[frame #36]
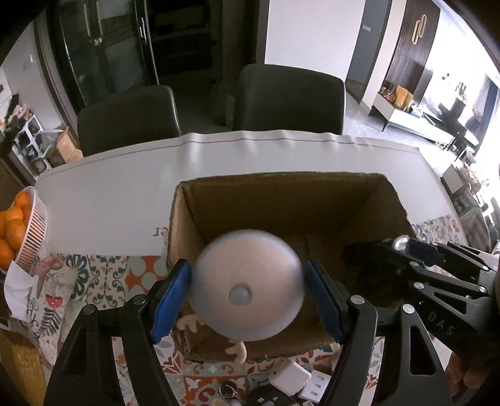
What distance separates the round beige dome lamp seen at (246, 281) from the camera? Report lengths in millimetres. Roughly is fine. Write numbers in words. ninety-eight millimetres
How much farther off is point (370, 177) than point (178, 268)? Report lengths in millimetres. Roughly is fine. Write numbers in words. eighty-six millimetres
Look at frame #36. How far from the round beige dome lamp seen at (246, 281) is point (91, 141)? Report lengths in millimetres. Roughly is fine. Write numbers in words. six hundred thirty-eight millimetres
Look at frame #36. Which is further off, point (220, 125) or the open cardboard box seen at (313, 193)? point (220, 125)
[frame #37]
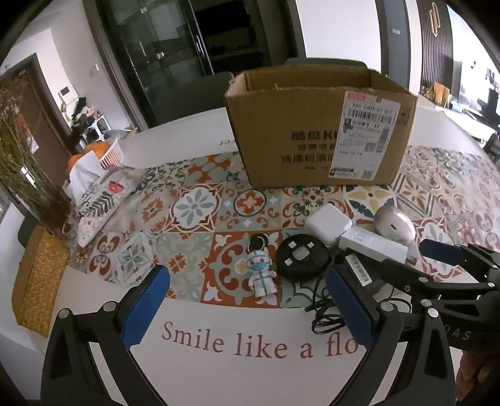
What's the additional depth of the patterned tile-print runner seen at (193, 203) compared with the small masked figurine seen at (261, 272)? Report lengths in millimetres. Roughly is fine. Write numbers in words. one hundred seventeen millimetres
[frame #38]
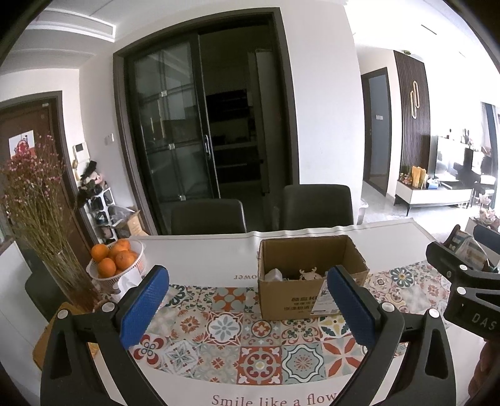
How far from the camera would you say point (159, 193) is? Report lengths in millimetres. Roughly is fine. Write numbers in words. one thousand eight hundred one millimetres
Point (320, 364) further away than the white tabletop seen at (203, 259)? no
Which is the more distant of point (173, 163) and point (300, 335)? point (173, 163)
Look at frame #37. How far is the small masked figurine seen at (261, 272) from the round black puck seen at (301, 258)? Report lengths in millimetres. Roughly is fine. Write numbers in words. forty-four millimetres
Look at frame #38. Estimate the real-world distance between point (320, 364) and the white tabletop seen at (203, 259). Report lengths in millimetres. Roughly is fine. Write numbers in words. five hundred fourteen millimetres
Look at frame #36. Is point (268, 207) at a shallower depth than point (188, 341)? no
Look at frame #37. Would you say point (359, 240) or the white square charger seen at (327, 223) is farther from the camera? the white square charger seen at (327, 223)
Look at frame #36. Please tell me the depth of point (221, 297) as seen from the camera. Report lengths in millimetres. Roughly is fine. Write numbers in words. ninety-seven millimetres
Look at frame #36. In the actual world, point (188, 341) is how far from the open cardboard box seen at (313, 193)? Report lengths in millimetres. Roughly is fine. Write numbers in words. one hundred eighty-five millimetres
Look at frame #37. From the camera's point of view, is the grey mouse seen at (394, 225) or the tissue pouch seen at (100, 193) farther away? the tissue pouch
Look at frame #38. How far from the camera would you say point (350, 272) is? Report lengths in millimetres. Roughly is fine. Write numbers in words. four hundred twenty-six millimetres
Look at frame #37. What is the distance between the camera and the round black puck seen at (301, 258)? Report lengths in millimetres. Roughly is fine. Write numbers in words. one hundred eighty-five millimetres
